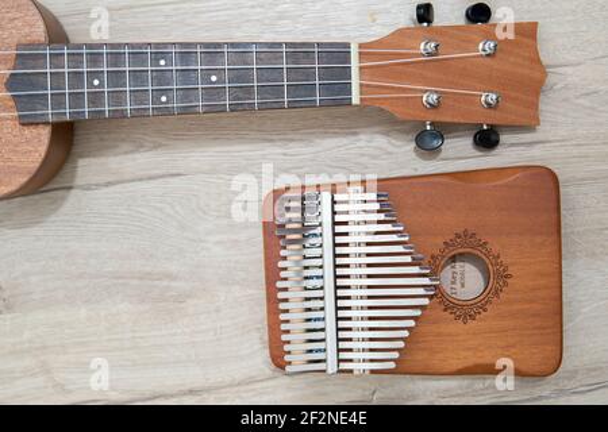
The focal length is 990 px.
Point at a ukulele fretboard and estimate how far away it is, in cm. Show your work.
Location: (177, 78)
Opposite edges: (7, 84), (350, 73)
Size in the image = √((350 - 7)² + (84 - 73)²) = 343 px
Actual size ≈ 20.3 cm
Distance from the camera = focal length · actual size / size in the image = 990 · 20.3 / 343 = 58.6 cm
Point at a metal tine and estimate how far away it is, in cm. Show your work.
Location: (388, 281)
Opposite edges: (335, 282), (438, 281)
Size in the image = √((438 - 335)² + (282 - 281)²) = 103 px
Actual size ≈ 6.1 cm
Distance from the camera = focal length · actual size / size in the image = 990 · 6.1 / 103 = 58.6 cm
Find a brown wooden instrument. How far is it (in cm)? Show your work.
Location: (410, 293)
Opposite edges: (266, 282), (558, 266)
Size in the image = √((558 - 266)² + (282 - 266)²) = 292 px
Actual size ≈ 17.5 cm
Distance from the camera = focal length · actual size / size in the image = 990 · 17.5 / 292 = 59.3 cm
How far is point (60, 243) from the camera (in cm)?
63.0
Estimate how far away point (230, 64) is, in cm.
58.3
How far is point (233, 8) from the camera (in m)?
0.623
